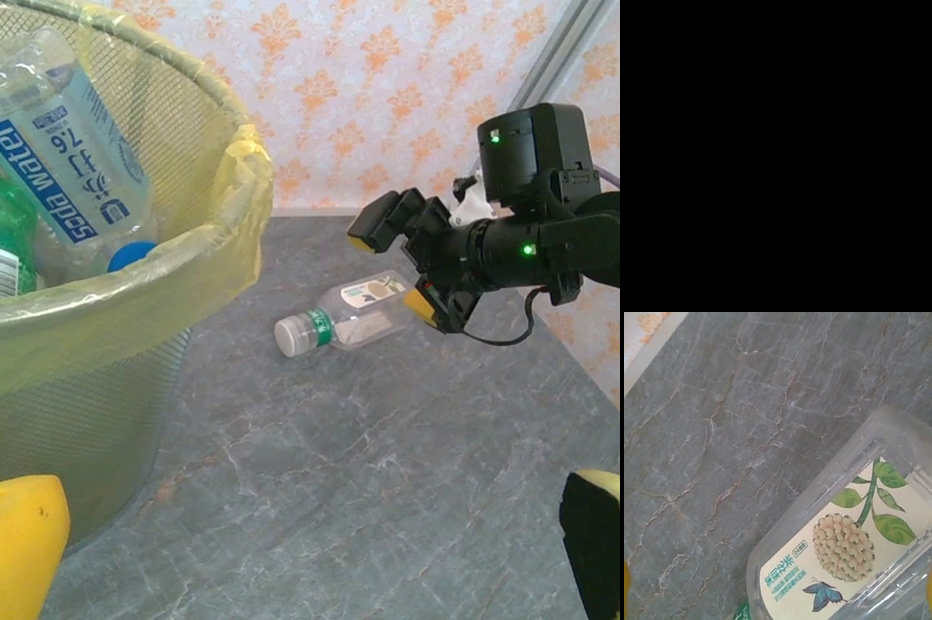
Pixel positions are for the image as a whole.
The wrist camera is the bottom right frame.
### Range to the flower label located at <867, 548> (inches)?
Around 4.1 inches.

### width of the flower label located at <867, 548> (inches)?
1.1 inches wide.

